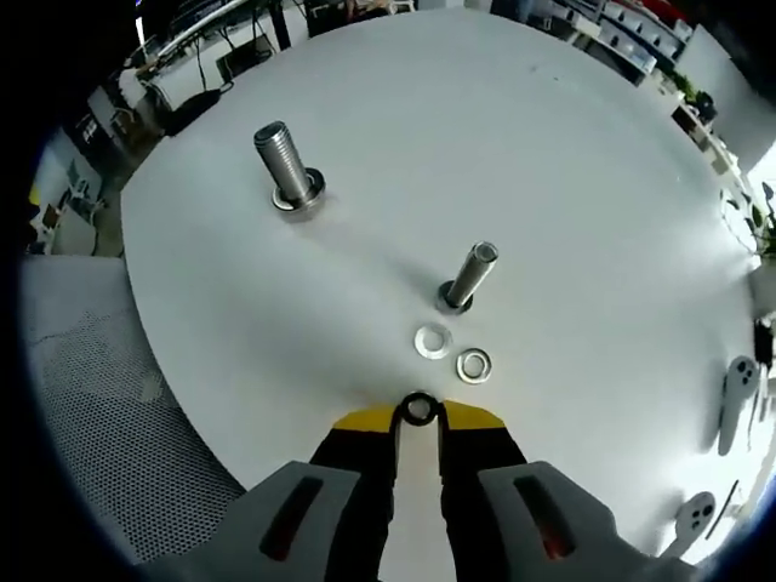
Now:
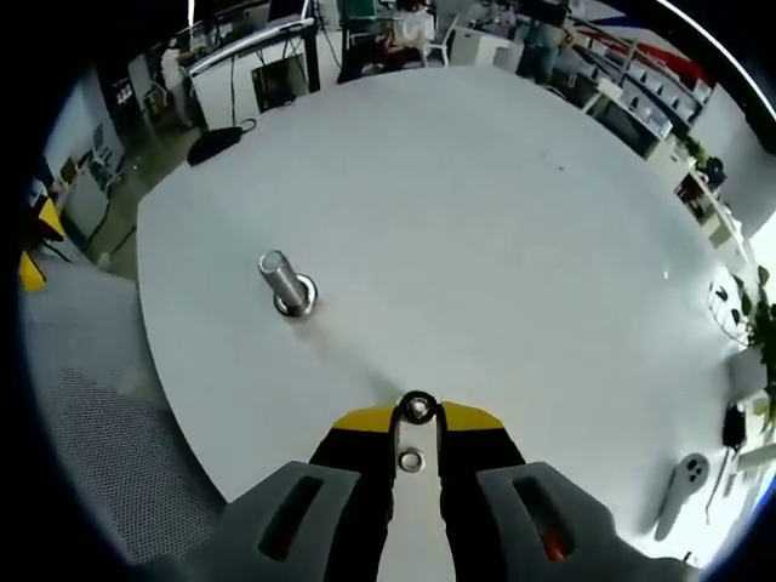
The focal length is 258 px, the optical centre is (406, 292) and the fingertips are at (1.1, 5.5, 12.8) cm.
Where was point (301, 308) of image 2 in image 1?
[303, 200]
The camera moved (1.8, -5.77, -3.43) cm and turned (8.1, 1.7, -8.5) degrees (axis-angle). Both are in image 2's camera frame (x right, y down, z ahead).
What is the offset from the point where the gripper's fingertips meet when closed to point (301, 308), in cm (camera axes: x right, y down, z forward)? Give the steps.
Same point in image 1: (303, 200)
Lens distortion: too large to triangulate
Depth by eye ~ 18.1 cm
Right of the camera ~ -7.9 cm
Down from the camera ~ 1.2 cm
Offset = (right, down, depth) - fingertips = (-7.9, 1.2, 18.1) - (1.1, 5.5, 12.8) = (-9.0, -4.3, 5.3) cm
Would the fingertips close on that exact spot? no
